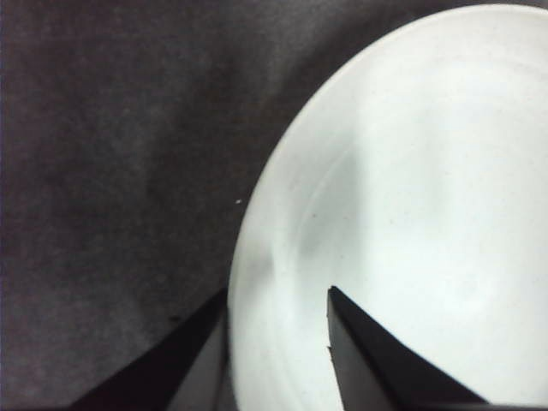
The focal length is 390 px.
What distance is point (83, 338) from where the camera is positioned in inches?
5.23

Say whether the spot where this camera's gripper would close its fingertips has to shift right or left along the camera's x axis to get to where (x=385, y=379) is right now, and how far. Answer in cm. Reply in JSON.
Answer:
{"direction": "right", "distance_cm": 1.9}

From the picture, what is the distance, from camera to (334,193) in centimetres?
14.2

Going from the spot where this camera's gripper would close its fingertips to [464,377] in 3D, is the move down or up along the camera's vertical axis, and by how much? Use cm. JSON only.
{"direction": "down", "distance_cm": 4.1}

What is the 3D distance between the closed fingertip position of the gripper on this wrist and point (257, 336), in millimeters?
15

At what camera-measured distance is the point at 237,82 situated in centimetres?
13.9

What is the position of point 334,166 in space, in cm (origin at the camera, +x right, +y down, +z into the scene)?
(1.9, -1.4, 13.9)

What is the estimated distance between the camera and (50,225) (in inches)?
5.05

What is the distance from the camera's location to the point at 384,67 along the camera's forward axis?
0.417 ft

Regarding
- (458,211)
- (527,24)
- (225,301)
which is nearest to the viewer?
(225,301)

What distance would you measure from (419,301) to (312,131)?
3.29 inches

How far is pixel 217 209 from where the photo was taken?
0.140m

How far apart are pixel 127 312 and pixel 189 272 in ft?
0.081

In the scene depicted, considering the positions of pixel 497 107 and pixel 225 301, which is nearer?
pixel 225 301

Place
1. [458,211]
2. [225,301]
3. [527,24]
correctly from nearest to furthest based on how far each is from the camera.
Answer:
1. [225,301]
2. [527,24]
3. [458,211]

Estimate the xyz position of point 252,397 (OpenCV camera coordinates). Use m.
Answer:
(-0.009, 0.059, 0.120)

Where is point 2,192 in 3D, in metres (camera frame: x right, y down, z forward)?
(-0.089, -0.004, 0.125)

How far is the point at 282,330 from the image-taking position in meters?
0.134

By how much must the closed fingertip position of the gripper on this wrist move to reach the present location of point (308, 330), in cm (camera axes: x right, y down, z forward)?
(0.9, 1.5, 1.8)

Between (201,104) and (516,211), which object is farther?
(516,211)

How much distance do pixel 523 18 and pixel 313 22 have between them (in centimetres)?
7.2

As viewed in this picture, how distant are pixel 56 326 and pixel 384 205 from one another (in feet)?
0.404

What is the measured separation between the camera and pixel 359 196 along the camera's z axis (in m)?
0.147

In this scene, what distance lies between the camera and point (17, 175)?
0.125 m

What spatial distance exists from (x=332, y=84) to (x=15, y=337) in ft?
0.430

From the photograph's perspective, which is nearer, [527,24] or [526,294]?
[527,24]

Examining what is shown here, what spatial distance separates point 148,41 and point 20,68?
40mm
